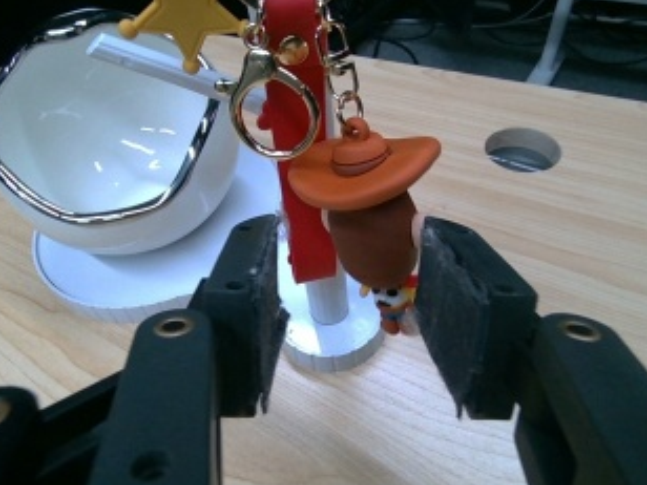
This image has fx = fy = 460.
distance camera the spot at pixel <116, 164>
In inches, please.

About 11.5 inches from the camera.

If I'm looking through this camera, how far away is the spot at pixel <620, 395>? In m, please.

0.057 metres or so.

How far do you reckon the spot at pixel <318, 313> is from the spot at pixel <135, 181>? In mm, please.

Around 158 millimetres.

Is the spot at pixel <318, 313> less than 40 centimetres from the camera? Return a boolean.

true

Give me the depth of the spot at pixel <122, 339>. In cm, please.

It's about 25.2 centimetres away.

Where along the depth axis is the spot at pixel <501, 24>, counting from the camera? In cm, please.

Its depth is about 172.6 centimetres.

